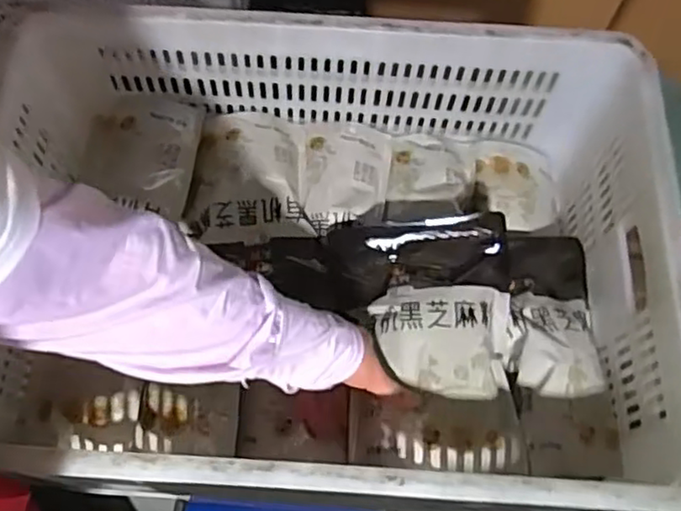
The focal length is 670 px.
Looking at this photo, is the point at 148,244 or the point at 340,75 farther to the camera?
the point at 340,75

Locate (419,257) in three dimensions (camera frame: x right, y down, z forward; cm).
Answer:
(7.7, 0.2, 66.3)

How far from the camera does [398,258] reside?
66.5 centimetres

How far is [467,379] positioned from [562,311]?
0.433 feet

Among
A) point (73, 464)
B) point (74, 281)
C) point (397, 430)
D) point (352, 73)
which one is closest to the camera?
point (74, 281)

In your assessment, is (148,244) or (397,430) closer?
(148,244)

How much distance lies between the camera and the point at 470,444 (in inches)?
22.36

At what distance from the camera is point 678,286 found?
551 mm

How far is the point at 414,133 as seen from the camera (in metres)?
0.781

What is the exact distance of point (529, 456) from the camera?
1.903 ft

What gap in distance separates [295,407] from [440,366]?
142 mm

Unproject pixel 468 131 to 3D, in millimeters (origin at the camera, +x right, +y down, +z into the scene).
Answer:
(148, -143, 778)

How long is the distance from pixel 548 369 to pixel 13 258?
0.464 metres

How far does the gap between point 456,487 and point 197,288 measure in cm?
23.3

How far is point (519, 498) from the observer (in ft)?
1.566

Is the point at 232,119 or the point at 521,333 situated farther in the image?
the point at 232,119

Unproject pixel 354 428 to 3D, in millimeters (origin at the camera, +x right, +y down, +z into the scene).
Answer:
(12, 157, 613)

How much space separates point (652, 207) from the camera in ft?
1.946

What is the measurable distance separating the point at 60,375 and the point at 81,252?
30.8cm

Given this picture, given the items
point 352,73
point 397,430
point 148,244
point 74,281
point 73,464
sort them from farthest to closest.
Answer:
1. point 352,73
2. point 397,430
3. point 73,464
4. point 148,244
5. point 74,281

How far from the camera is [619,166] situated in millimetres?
659

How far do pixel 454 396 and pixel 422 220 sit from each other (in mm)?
176

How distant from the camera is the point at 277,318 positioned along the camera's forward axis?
1.535 feet
